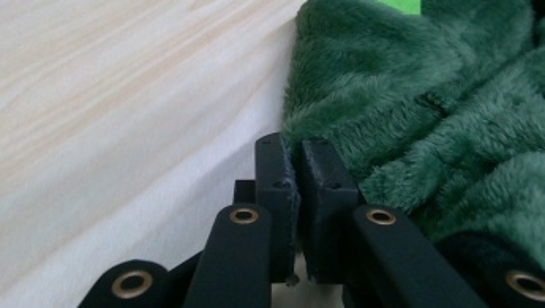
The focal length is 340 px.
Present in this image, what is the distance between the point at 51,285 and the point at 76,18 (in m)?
0.112

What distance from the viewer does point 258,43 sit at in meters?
0.151

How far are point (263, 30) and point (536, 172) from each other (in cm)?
11.6

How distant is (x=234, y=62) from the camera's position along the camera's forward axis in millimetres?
144

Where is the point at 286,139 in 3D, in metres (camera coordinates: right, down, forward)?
(0.004, -0.004, 0.103)

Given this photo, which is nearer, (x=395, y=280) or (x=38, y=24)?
(x=395, y=280)

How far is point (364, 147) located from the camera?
0.100 metres

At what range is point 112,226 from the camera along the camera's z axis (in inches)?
4.18

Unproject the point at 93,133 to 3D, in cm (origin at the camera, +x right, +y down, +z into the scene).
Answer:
(-6.4, -0.7, 12.0)

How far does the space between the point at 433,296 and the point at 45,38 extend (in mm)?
163

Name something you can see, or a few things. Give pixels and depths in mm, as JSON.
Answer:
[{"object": "fleece", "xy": [386, 108], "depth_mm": 102}]

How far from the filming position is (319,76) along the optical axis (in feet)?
0.378

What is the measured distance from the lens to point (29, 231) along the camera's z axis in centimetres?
10.2

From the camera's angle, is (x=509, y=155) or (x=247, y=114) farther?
(x=247, y=114)

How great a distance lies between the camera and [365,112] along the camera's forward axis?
10.2 centimetres

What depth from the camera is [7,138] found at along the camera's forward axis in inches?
4.55

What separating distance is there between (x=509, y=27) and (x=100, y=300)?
0.155m

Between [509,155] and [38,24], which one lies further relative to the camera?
[38,24]
